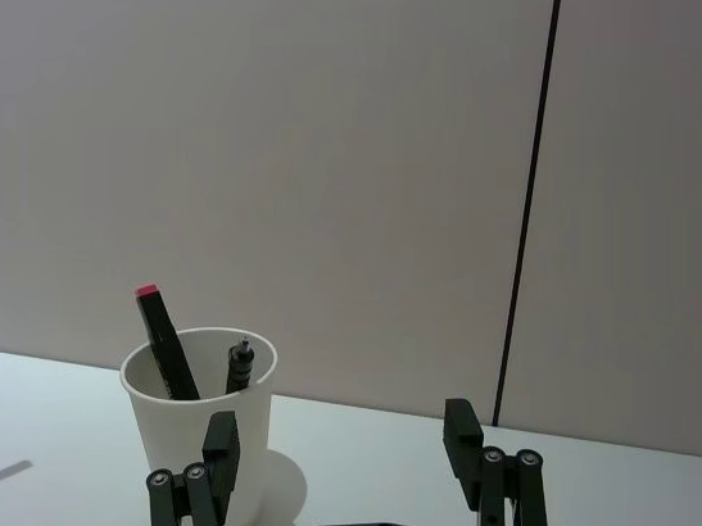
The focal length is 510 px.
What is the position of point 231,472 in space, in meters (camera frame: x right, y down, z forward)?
(-0.036, 0.063, 0.148)

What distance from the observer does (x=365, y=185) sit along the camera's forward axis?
381mm

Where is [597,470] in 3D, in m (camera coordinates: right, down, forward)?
(0.183, 0.154, 0.377)

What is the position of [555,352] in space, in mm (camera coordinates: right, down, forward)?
(159, 70, 398)

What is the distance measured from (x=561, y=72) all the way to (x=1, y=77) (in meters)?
0.429

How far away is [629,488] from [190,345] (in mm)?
325

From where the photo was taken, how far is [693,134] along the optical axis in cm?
32.7

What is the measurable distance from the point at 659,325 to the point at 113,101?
449 mm

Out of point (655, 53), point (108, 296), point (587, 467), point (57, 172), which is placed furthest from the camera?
point (108, 296)

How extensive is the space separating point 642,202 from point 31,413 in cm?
50.4

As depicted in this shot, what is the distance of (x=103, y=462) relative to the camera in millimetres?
369

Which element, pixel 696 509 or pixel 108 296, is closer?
pixel 696 509

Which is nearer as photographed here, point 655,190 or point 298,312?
point 655,190

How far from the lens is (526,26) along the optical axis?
32.4 centimetres

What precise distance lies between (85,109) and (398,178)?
25.9 centimetres

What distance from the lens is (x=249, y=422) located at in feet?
0.904

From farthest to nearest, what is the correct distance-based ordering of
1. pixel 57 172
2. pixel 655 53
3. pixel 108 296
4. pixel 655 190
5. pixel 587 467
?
pixel 108 296 > pixel 57 172 > pixel 587 467 > pixel 655 190 > pixel 655 53

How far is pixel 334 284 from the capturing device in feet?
1.359

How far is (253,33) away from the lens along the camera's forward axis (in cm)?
35.6

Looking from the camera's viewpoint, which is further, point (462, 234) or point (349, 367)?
point (349, 367)

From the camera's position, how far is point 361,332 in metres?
0.425

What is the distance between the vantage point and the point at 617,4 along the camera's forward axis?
0.310 meters

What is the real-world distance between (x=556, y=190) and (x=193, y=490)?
12.23 inches
